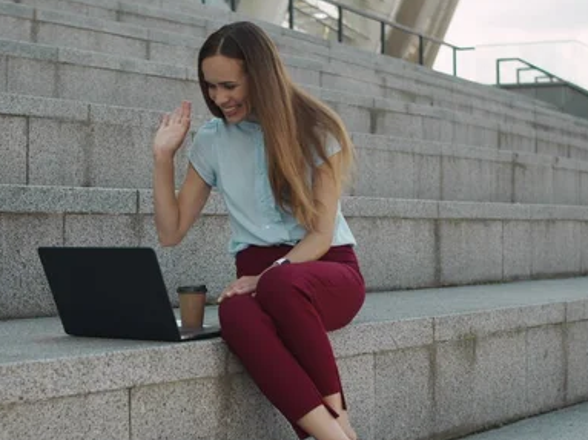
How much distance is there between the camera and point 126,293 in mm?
3726

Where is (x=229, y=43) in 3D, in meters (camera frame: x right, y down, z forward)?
(-0.22, -0.59, 4.06)

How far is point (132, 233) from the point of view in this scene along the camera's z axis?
17.0ft

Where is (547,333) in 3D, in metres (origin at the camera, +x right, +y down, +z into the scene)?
(1.20, 0.54, 5.81)

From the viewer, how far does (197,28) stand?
11306 mm

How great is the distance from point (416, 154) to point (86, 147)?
301cm

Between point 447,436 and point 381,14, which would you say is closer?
point 447,436

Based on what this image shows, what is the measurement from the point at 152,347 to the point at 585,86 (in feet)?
61.6

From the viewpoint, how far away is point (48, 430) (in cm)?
323

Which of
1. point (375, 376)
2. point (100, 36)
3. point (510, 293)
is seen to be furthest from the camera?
point (100, 36)

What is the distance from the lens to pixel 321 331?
3740mm

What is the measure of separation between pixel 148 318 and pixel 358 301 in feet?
2.85

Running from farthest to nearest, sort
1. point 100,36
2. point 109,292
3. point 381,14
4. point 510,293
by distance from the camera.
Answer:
point 381,14 > point 100,36 > point 510,293 > point 109,292

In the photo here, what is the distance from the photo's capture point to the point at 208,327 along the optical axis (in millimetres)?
4031

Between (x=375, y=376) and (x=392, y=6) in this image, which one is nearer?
(x=375, y=376)

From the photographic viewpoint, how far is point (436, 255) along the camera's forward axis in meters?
7.18

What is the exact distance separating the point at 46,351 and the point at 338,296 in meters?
1.07

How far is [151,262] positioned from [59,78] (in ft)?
12.1

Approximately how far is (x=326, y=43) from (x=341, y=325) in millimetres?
10731

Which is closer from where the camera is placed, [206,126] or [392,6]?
[206,126]

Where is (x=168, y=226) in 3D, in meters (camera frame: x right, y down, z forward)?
(-0.45, 0.02, 4.33)

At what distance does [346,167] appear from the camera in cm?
423

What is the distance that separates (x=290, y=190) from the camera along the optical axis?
164 inches
